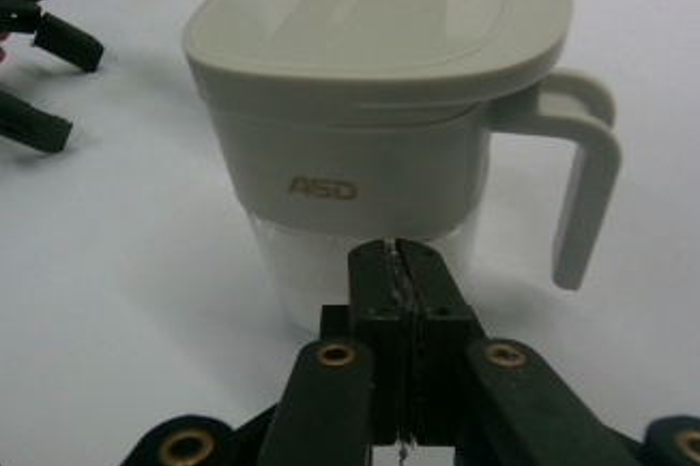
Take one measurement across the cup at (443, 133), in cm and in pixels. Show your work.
Real span: about 10.4 cm
Edge pixels: (230, 169), (613, 106)
Span in pixels = sqrt((613 - 230)^2 + (169 - 106)^2) = 388 px
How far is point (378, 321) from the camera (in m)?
0.077
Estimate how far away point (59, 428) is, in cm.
17.0
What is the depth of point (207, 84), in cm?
10.2
